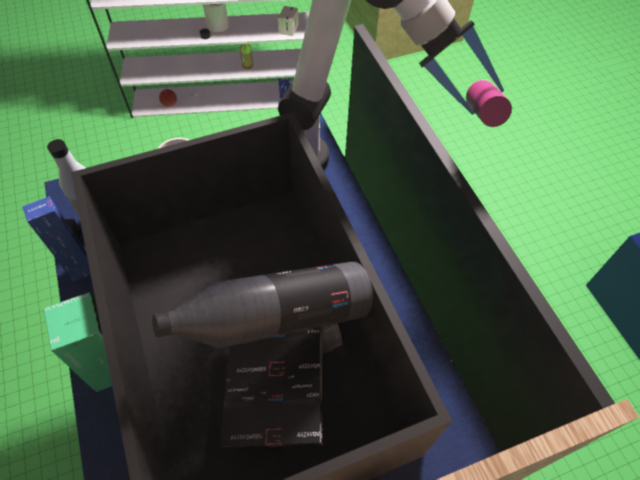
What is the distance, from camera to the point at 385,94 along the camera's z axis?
1114mm

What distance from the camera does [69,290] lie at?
1.045 metres

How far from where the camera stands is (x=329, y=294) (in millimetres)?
774

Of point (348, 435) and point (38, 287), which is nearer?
point (348, 435)

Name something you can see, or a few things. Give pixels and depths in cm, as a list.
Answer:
- cylinder (488,103): 85.9 cm

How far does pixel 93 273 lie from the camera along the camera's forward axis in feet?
2.676

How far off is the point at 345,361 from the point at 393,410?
117 millimetres

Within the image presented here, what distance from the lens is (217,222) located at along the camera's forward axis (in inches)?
44.53

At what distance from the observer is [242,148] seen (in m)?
1.011

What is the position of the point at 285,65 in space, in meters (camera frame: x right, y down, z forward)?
(-0.145, -0.736, 2.295)

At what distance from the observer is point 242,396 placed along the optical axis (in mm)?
858

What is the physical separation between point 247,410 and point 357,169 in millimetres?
776

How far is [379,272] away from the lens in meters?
1.074

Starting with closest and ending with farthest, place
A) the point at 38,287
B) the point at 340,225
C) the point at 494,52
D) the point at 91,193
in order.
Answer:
the point at 340,225, the point at 91,193, the point at 38,287, the point at 494,52

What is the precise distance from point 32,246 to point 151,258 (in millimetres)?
1184

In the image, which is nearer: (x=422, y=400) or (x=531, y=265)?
(x=422, y=400)

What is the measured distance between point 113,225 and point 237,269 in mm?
251

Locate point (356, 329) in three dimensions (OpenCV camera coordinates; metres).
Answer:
(0.067, 0.165, 1.004)
